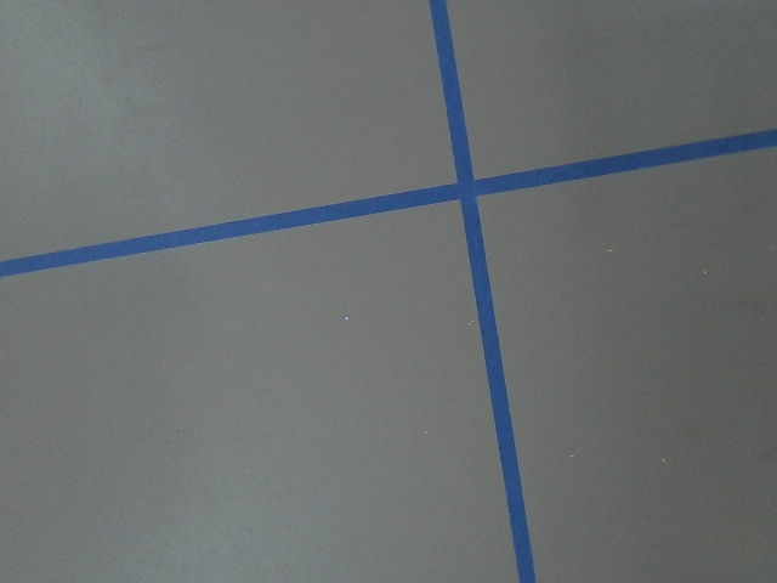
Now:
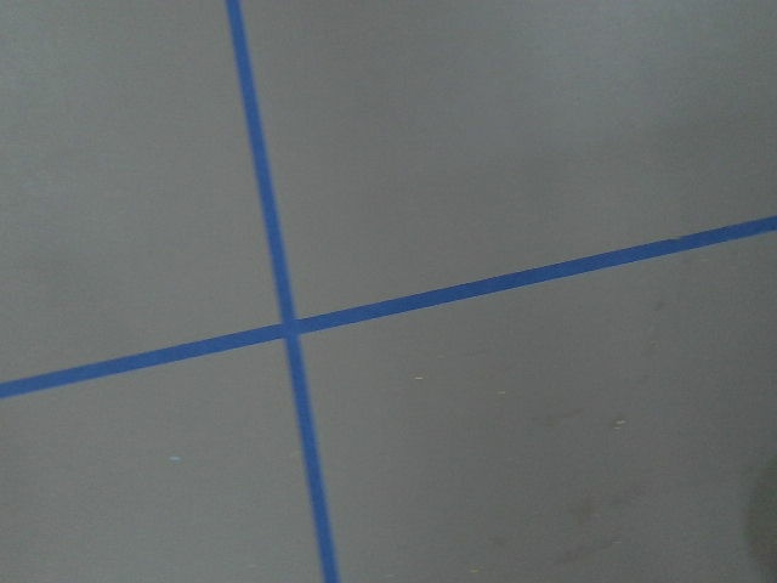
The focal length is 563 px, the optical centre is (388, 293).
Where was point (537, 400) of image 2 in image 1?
[742, 282]
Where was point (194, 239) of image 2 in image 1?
[369, 89]
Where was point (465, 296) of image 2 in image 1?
[668, 162]
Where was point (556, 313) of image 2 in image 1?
[775, 186]
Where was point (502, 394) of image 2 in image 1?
[701, 273]
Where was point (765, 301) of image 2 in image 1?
out of view
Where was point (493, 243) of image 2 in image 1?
[707, 101]
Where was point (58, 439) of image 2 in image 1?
[228, 290]
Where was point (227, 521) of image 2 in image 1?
[393, 384]
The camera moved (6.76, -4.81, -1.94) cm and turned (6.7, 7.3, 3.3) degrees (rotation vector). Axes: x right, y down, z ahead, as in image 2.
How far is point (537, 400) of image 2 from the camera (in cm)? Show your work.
Match in image 1: (742, 282)
Lens distortion: small
Corrected for the turn = (742, 282) rotated by (-6.7, -7.3, -3.3) degrees = (650, 329)
Shift in x = 650 − 537 = 113 px
Pixels from centre = 650 − 388 = 262 px
Depth = (focal length × move right − pixels from centre × move ahead) / shift = (563 × 6.76 − 262 × (-1.94)) / 113 = (3805.88 − (-508.28)) / 113 = 4314.16 / 113 = 38.2 cm
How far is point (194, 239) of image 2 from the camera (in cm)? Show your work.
Match in image 1: (369, 89)
Lens distortion: small
Corrected for the turn = (369, 89) rotated by (-6.7, -7.3, -3.3) degrees = (289, 162)
Shift in x = 289 − 194 = 95 px
Pixels from centre = 289 − 388 = -99 px
Depth = (focal length × move right − pixels from centre × move ahead) / shift = (563 × 6.76 − (-99) × (-1.94)) / 95 = (3805.88 − 192.06) / 95 = 3613.82 / 95 = 38.0 cm
